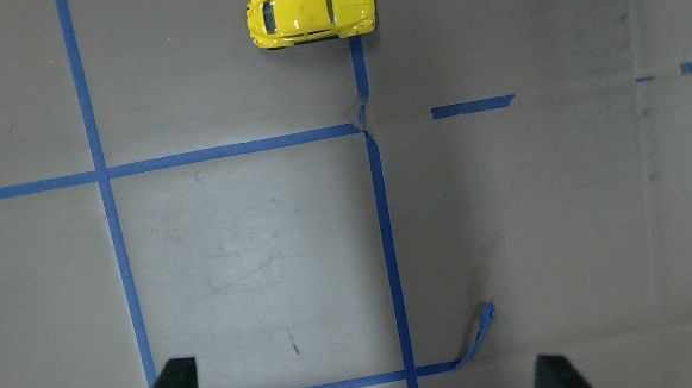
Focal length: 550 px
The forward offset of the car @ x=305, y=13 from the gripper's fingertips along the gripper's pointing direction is 29cm.
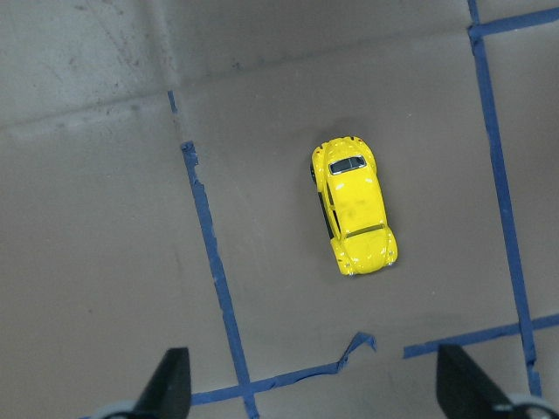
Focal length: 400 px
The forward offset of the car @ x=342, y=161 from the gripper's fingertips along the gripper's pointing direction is 14cm.
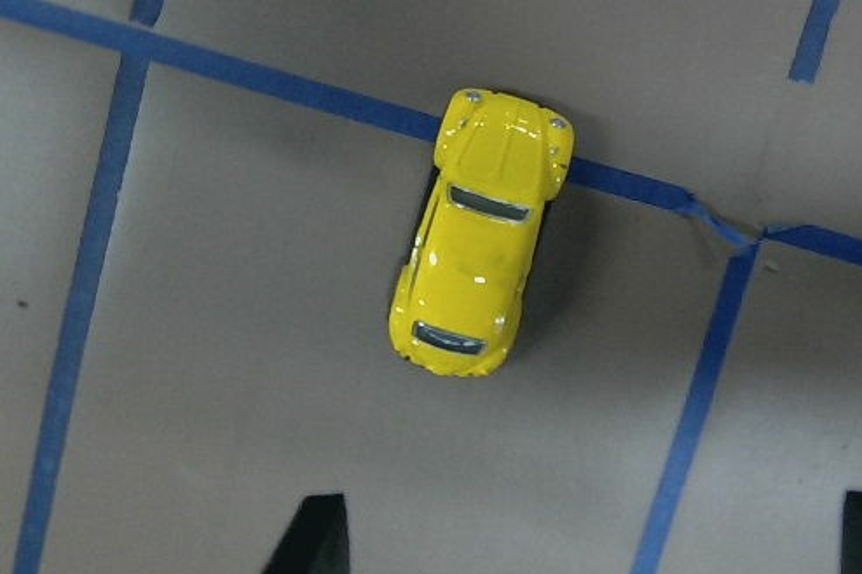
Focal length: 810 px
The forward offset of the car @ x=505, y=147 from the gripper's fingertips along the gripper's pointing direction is 13cm.
